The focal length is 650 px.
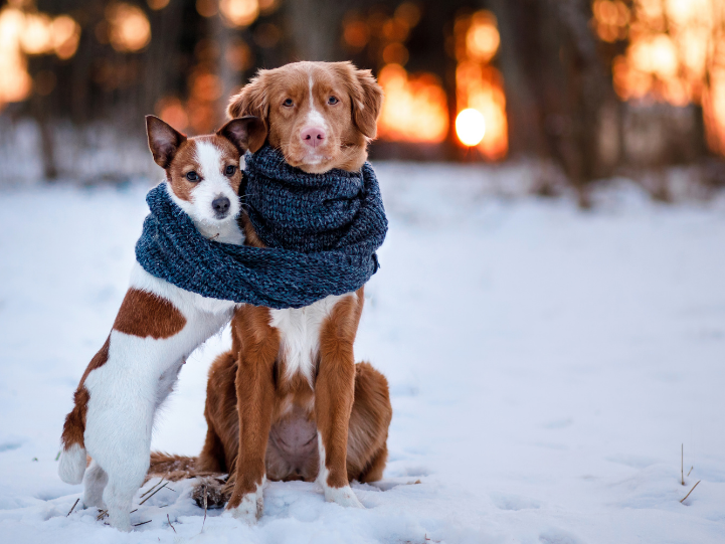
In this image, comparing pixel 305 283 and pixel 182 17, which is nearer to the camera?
pixel 305 283

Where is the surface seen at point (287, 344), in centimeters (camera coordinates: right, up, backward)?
(-34, -32, -290)

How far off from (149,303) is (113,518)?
2.82ft

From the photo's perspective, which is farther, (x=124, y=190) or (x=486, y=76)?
(x=486, y=76)

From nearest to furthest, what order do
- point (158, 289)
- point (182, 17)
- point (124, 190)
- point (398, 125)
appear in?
1. point (158, 289)
2. point (124, 190)
3. point (182, 17)
4. point (398, 125)

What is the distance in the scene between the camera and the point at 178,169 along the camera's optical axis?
282 cm

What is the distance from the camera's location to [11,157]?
13719mm

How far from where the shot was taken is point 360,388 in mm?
3255

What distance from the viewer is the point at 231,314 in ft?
9.53

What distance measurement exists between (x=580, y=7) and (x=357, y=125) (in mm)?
10252

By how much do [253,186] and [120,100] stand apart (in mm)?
12018

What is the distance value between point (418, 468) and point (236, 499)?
1.18m

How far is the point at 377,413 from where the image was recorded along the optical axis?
10.6 feet

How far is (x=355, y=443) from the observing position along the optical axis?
3.21 meters

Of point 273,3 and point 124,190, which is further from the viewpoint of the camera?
point 273,3

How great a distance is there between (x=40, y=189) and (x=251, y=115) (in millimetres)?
10482

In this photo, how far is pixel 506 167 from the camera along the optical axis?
1665 centimetres

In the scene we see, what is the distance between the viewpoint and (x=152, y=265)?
8.80ft

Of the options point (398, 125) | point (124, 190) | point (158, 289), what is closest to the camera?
point (158, 289)

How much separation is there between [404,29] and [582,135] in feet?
46.6

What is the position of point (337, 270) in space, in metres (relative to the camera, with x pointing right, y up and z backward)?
(-0.11, 0.00, -2.78)

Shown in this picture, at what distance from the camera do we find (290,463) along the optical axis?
325cm

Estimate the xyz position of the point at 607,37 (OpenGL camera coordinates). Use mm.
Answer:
(4577, 4388, -12555)
